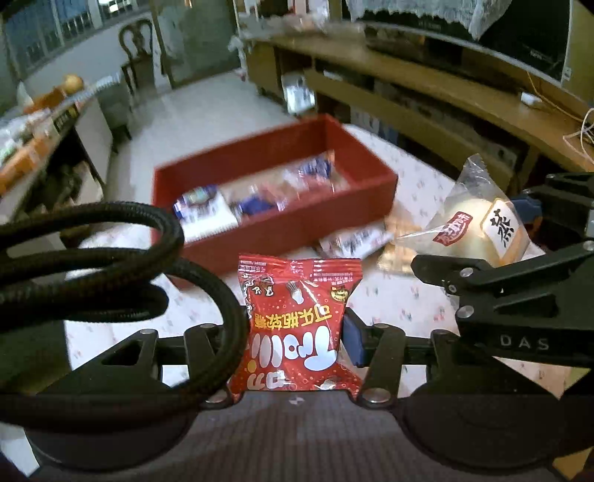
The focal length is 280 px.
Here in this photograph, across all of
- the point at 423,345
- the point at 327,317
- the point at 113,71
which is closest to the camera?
the point at 423,345

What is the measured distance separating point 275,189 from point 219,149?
0.382ft

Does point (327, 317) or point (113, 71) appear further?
point (113, 71)

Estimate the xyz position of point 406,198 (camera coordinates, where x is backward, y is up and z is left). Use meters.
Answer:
(-0.373, 0.073, -0.159)

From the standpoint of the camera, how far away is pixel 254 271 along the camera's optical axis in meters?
0.163

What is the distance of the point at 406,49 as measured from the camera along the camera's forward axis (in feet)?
1.988

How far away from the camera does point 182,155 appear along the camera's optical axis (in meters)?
1.117

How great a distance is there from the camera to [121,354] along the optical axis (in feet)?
0.236

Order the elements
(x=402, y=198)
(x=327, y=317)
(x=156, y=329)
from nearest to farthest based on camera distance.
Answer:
1. (x=327, y=317)
2. (x=156, y=329)
3. (x=402, y=198)

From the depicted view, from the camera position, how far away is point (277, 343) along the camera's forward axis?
139mm

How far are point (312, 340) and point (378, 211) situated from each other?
0.768 ft

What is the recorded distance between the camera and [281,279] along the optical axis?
15.8 cm

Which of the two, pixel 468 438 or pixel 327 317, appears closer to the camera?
pixel 468 438

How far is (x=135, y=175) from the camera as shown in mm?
1058

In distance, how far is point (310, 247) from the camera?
0.329 meters

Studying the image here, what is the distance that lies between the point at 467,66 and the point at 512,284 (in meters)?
0.722

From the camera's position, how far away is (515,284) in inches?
3.27

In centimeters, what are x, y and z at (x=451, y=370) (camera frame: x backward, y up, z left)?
(-6.2, -3.4, -4.3)

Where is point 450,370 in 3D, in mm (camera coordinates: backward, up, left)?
(-62, -33, -43)

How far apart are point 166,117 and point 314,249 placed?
5.618 ft

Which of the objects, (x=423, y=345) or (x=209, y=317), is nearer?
(x=423, y=345)

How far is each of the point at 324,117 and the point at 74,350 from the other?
1.596ft

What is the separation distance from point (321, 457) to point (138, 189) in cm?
116.2
